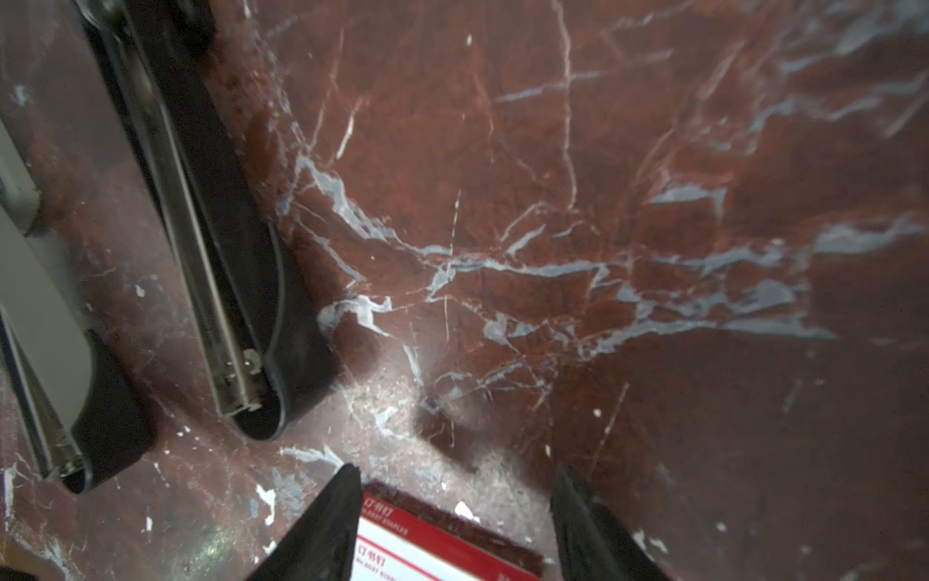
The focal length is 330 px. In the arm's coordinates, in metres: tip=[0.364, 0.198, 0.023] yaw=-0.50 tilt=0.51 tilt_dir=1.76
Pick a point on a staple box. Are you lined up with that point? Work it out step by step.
Staple box: at (437, 543)
Spot straight below the gripper: (464, 451)
Error right in the picture: about -0.007 m
Error up in the picture: about -0.028 m
Picture right, in the arm's axes = (cos(yaw), sin(yaw)) = (cos(-0.50), sin(-0.50)) = (0.878, -0.479)
Picture up, in the arm's axes = (-sin(yaw), cos(yaw)) = (0.479, 0.878)
Move = error right * picture right + error up * picture up = -0.007 * (0.878, -0.479) + (-0.028) * (0.479, 0.878) = (-0.020, -0.021) m
New position = tip + move = (0.364, 0.198) + (-0.020, -0.021) = (0.344, 0.177) m
Length of the move = sqrt((-0.020)^2 + (-0.021)^2) = 0.029 m
Lined up (within 0.02 m)? 0.029 >= 0.02, so no
